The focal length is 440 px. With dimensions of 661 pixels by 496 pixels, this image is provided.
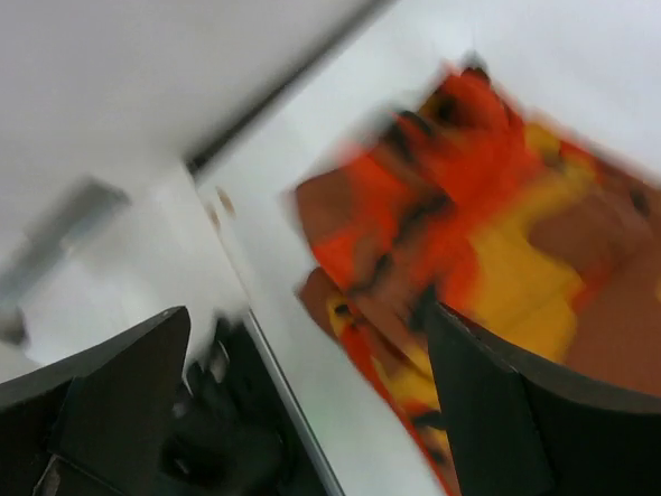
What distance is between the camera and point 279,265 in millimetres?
358

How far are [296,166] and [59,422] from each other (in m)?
0.316

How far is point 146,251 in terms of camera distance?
0.423 m

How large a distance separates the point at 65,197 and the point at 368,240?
30.0 cm

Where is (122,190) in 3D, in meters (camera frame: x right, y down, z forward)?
(-0.211, -0.058, 0.445)

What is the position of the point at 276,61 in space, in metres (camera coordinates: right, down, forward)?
(-0.050, -0.172, 0.410)

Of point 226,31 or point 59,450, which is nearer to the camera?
point 59,450

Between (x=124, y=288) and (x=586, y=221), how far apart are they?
391mm

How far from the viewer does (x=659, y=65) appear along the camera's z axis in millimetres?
275

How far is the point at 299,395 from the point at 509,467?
25.5 centimetres

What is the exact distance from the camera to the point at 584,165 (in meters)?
0.279

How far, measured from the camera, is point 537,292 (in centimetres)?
26.6

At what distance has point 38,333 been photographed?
46.5cm

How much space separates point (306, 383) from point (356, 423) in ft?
0.156

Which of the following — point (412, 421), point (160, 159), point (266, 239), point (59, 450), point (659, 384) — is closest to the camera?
point (59, 450)

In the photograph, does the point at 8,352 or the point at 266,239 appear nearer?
the point at 8,352

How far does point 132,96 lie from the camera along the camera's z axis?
36.7cm

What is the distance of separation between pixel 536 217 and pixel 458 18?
0.172 m

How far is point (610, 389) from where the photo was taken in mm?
79

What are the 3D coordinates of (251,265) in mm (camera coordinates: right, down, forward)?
(-66, 15, 370)

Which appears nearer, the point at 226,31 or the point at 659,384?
the point at 659,384

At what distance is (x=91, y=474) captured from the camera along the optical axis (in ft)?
0.280

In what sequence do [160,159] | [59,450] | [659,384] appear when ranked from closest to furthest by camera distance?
[59,450]
[659,384]
[160,159]
